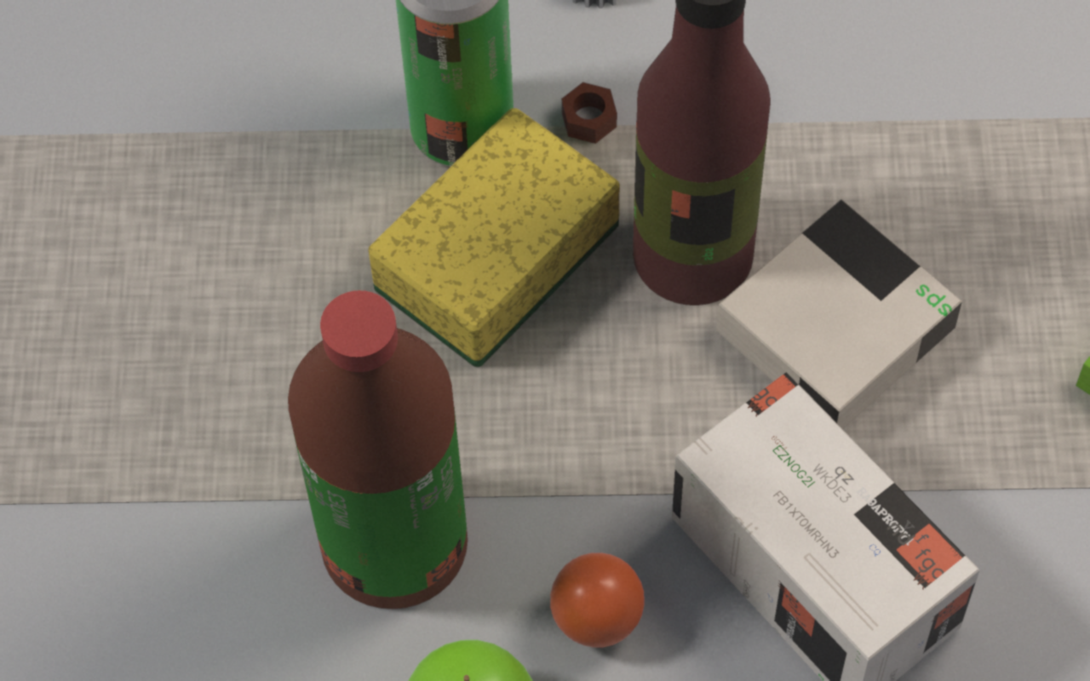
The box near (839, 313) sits 123.9 cm from the camera.
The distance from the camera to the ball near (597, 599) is 115.9 cm.
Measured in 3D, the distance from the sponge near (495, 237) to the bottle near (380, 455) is 21.1 cm.
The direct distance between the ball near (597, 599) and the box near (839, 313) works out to 19.1 cm.
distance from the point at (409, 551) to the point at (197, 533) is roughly 12.8 cm
